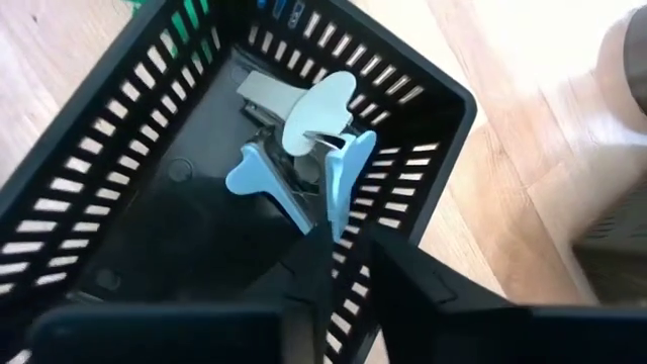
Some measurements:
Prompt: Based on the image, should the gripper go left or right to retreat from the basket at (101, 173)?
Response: right

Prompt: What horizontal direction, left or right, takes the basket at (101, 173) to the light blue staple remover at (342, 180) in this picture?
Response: right

